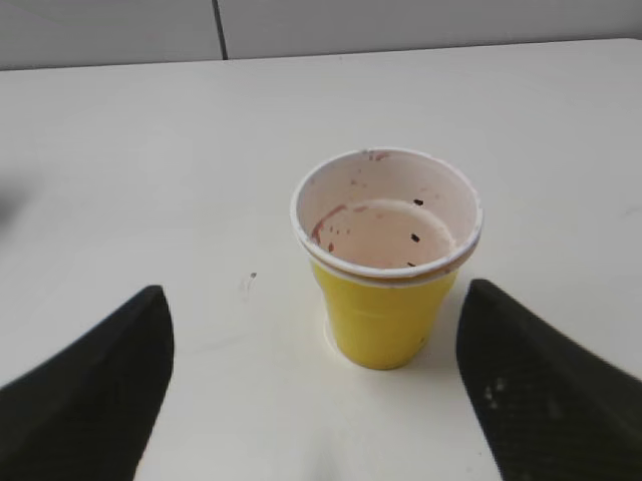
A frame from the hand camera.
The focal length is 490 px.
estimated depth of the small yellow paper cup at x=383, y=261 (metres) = 0.244
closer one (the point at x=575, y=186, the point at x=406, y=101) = point at x=575, y=186
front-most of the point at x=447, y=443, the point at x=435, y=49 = point at x=447, y=443
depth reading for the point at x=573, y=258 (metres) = 0.269
